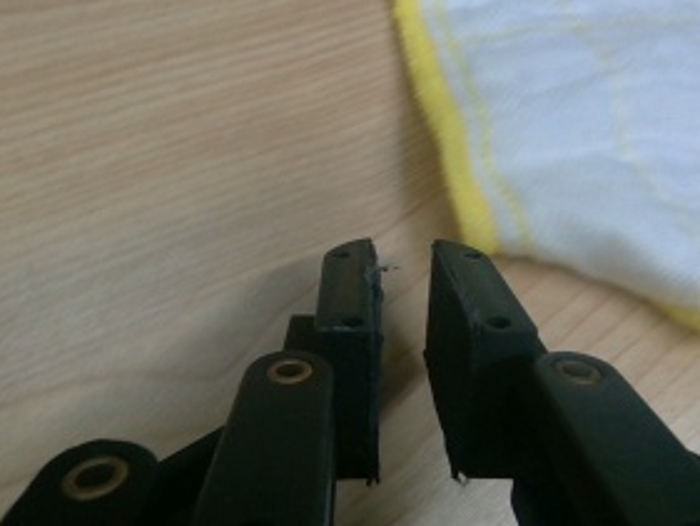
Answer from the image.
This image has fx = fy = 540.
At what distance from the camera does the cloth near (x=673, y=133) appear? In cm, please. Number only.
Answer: 14.5
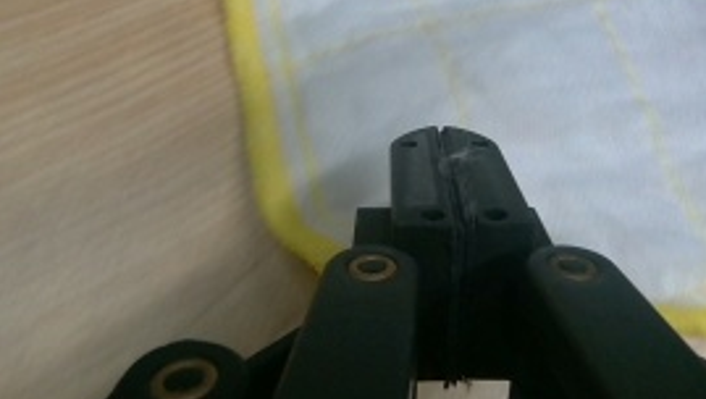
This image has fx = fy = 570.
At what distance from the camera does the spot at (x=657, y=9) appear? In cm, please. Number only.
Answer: 15.2
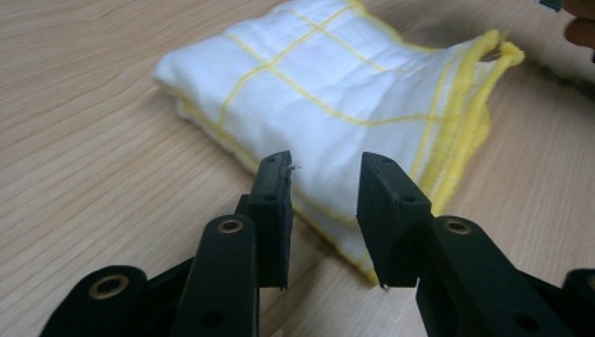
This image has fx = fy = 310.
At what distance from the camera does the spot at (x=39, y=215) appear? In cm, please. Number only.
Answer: 11.3
